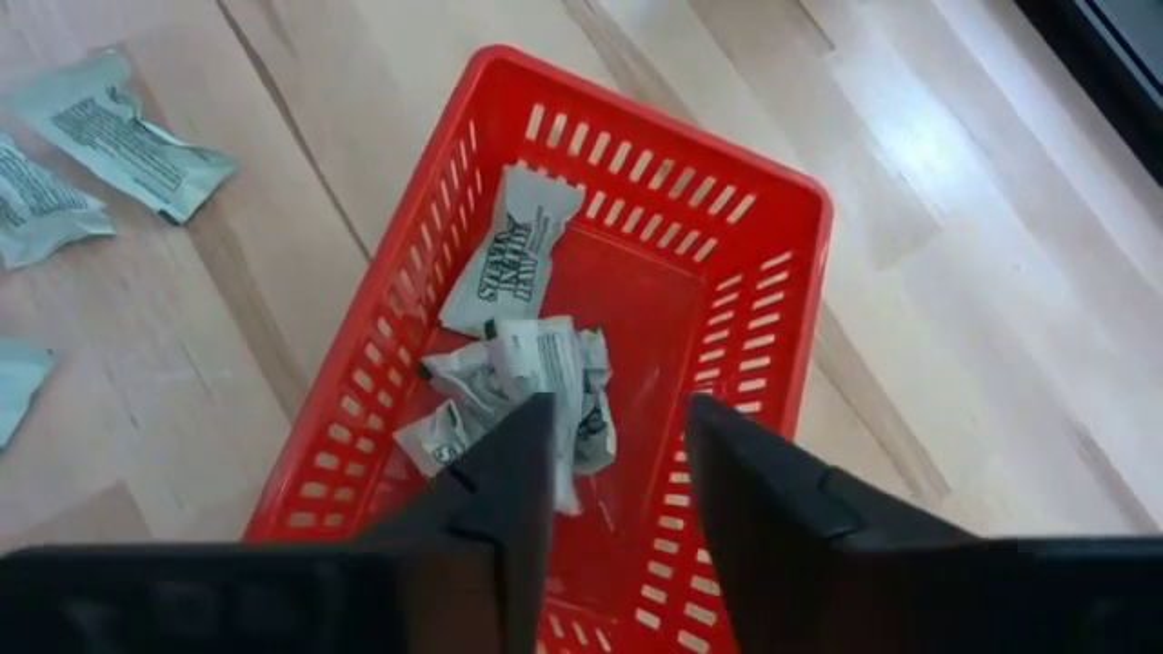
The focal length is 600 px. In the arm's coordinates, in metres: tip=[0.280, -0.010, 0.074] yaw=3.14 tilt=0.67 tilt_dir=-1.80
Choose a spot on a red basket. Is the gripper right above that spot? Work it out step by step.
Red basket: pixel (764, 237)
Going straight down, the gripper lands at: (571, 457)
Offset right in the picture ≈ 0.060 m
Offset up in the picture ≈ 0.070 m
Picture right, in the arm's axes = (cos(yaw), sin(yaw)) = (cos(3.14), sin(3.14)) = (-1.000, 0.002)
Picture up, in the arm's axes = (-sin(yaw), cos(yaw)) = (-0.002, -1.000)
Move = offset right × picture right + offset up × picture up = 0.060 × (-1.000, 0.002) + 0.070 × (-0.002, -1.000) = (-0.060, -0.070) m
Goal = tip + move = (0.280, -0.010) + (-0.060, -0.070) = (0.220, -0.080) m
Distance to move = √((-0.060)² + (-0.070)²) = 0.092 m
Lined up (within 0.02 m)? 0.092 ≥ 0.02, so no
